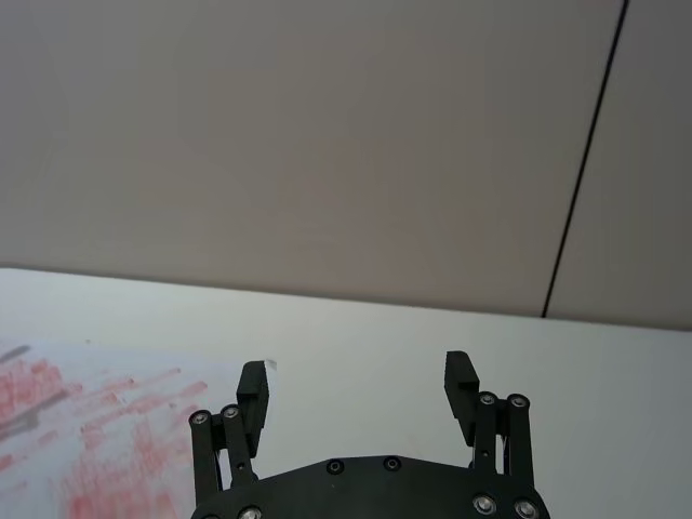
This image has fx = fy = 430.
Q1. Give me the depth of point [420, 88]. Use mm. Just the number.
A1. 357

Q2. Give me the depth of the paper at [88, 434]. Use mm. Just the number.
A2. 322

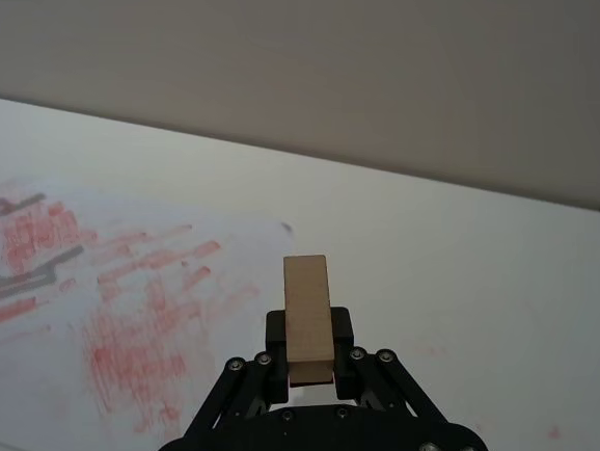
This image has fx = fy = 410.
Q3. Give me the depth of the desk at [485, 280]. Use mm. Just the number.
A3. 313

Q4. Give me the depth of point [89, 55]. Use mm. Just the number.
A4. 441

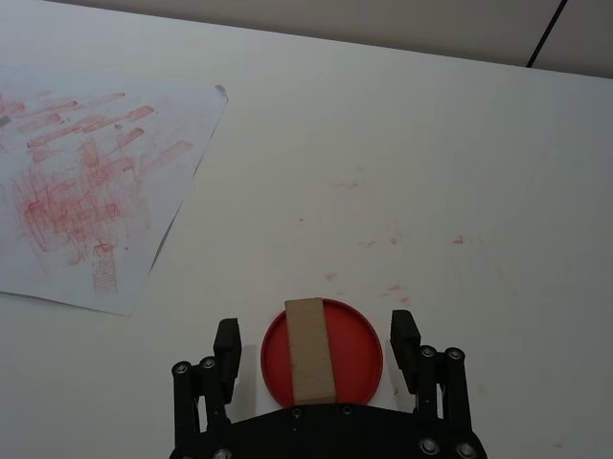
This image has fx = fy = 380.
Q5. Give me the depth of point [592, 322]. Use mm. Just the number.
A5. 211

Q6. Give me the depth of point [279, 159]. Use mm. Just the number.
A6. 280

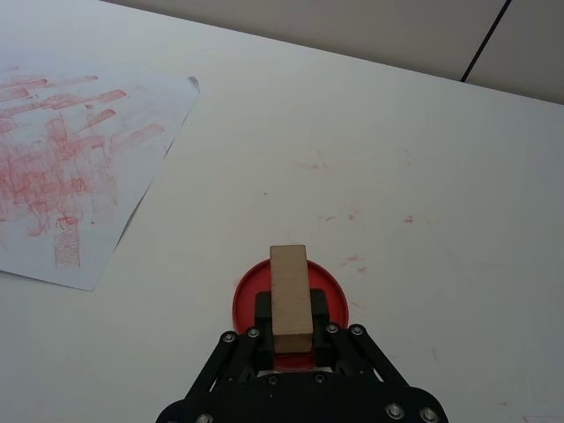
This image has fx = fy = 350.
Q7. Give me the depth of the stamp at [290, 273]. Use mm. Just the number.
A7. 164

Q8. Give me the depth of point [307, 187]. Use mm. Just the number.
A8. 254

